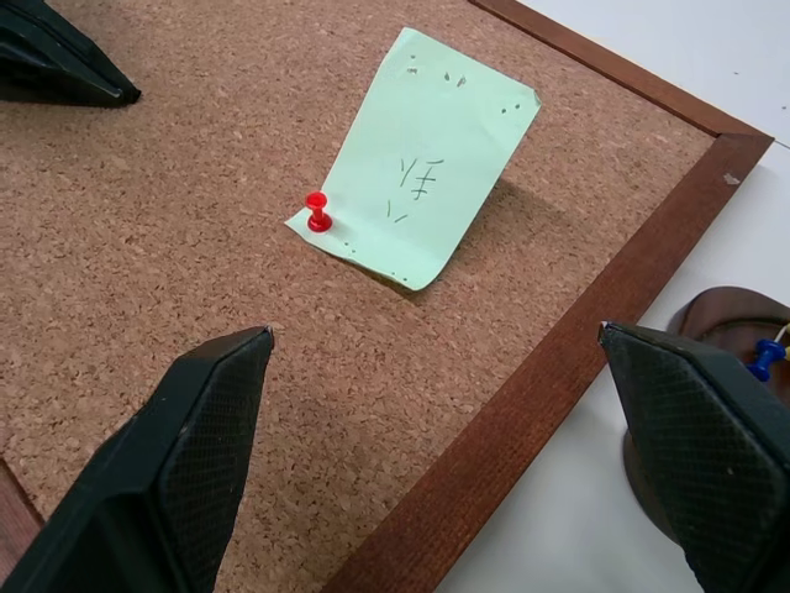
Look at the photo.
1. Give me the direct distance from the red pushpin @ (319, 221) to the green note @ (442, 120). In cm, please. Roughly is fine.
5
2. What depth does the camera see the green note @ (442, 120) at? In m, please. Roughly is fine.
0.15
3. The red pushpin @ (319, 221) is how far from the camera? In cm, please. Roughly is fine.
16
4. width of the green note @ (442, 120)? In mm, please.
49
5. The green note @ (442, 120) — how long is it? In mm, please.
69
